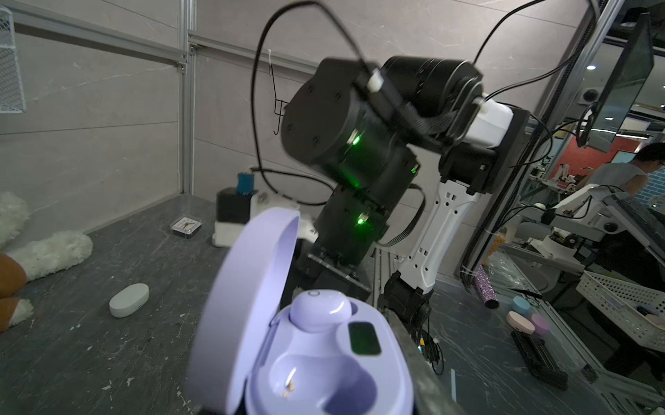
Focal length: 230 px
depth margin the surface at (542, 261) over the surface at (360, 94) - 897mm.
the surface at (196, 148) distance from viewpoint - 836mm.
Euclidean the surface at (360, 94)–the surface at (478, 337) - 668mm.
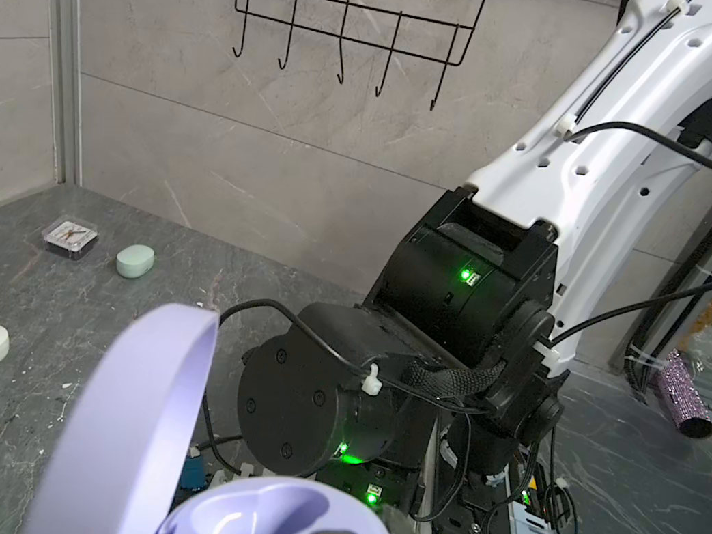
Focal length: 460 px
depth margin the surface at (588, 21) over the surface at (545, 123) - 342mm.
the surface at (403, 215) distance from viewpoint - 763mm.
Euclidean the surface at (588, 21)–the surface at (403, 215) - 320mm.
